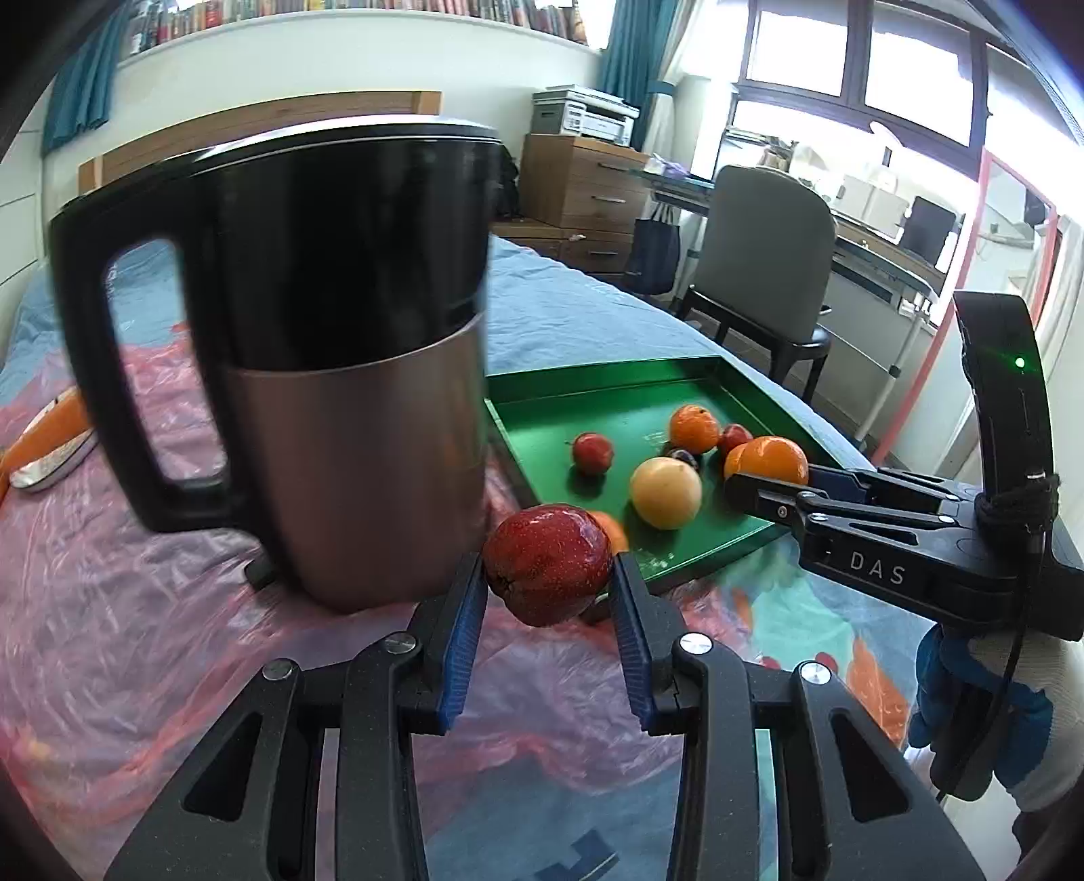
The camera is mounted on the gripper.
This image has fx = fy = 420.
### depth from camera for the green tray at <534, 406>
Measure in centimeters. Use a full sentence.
From where the picture was taken, the green tray at <534, 406> is about 37.5 centimeters away.

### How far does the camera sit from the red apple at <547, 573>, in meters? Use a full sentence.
The depth of the red apple at <547, 573> is 0.101 meters.

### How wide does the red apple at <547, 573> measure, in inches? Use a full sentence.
Edge to edge, the red apple at <547, 573> spans 1.3 inches.

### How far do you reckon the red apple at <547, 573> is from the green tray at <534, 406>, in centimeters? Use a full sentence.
Measured point to point, the red apple at <547, 573> and the green tray at <534, 406> are 28.4 centimeters apart.

